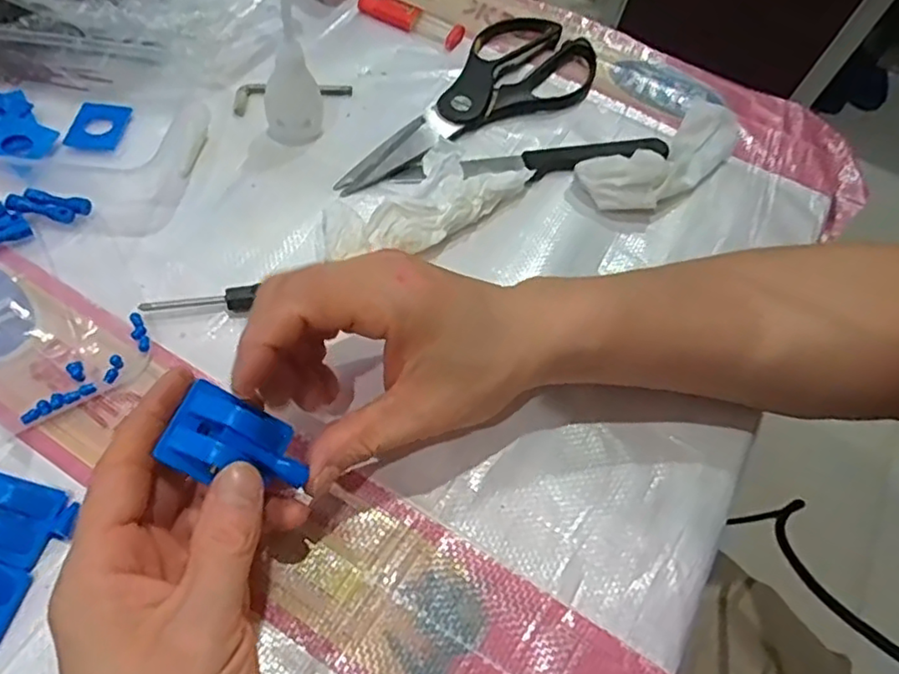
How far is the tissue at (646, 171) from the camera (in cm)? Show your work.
Edge pixels: (591, 201), (737, 121)
Real size parallel to the image plane ≈ 10.7 cm
Size in the image = √((737 − 591)² + (201 − 121)²) = 166 px
Focal length ≈ 630 px
Depth = focal length × real size ÷ size in the image = 630 × 10.7 ÷ 166 = 40.6 cm
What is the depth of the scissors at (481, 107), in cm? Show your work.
Edge pixels: (334, 184), (593, 79)
Real size parallel to the image plane ≈ 18.8 cm
Size in the image = √((593 − 334)² + (184 − 79)²) = 279 px
Depth = focal length × real size ÷ size in the image = 630 × 18.8 ÷ 279 = 42.5 cm
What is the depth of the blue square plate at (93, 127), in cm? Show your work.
Edge pixels: (62, 142), (132, 109)
Real size parallel to the image plane ≈ 4.9 cm
Size in the image = √((132 − 62)² + (142 − 109)²) = 77 px
Depth = focal length × real size ÷ size in the image = 630 × 4.9 ÷ 77 = 40.1 cm
